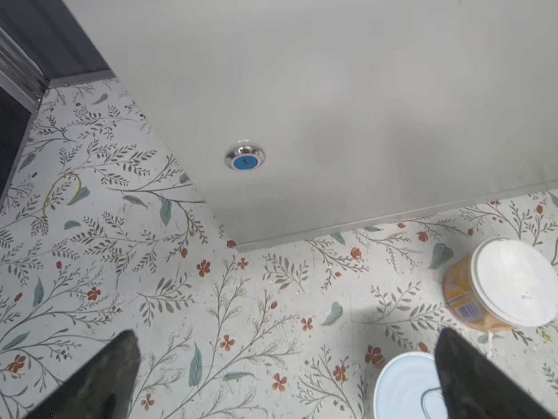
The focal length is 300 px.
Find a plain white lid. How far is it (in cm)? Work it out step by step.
Position in the image: (514, 277)
Edges: (488, 309), (542, 255)
Apparent size = sqrt((542 - 488)^2 + (309 - 255)^2) = 76 px
Real size ≈ 6.4 cm
Distance = focal length * real size / apparent size = 300 * 6.4 / 76 = 25.3 cm
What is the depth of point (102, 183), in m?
0.413
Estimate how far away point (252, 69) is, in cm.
14.3
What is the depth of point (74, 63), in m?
0.542
